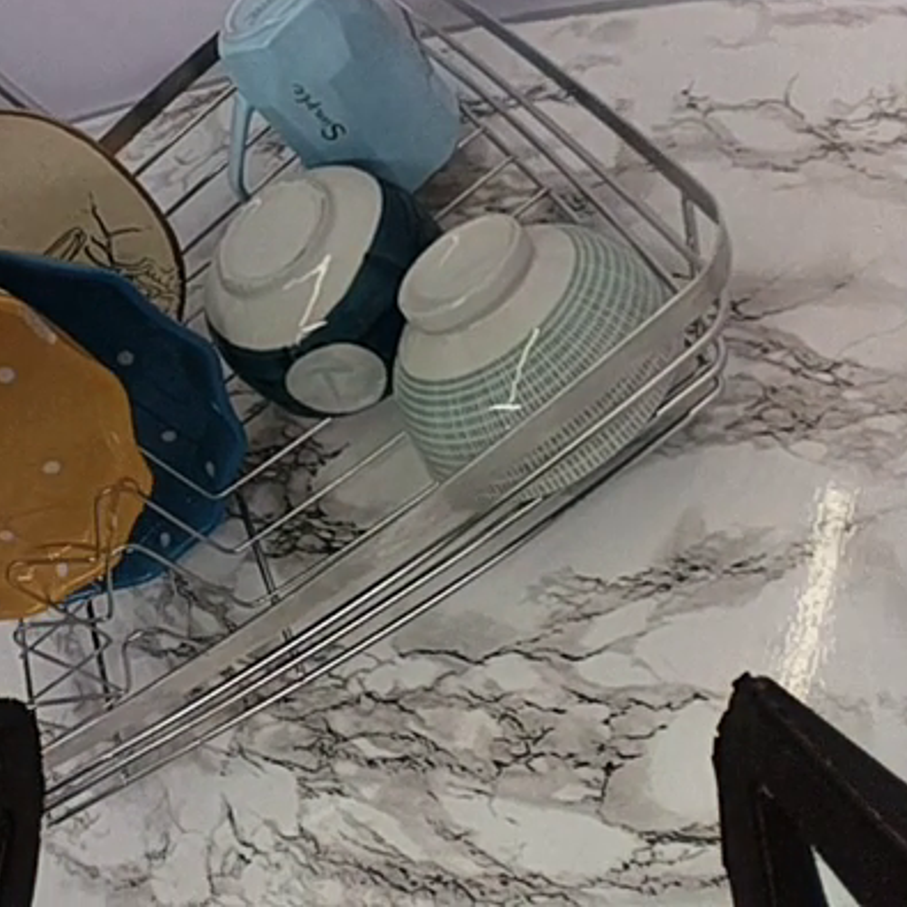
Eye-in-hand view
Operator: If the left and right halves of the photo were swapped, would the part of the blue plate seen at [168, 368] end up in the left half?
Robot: no
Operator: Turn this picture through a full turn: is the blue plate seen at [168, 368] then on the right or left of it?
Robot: left
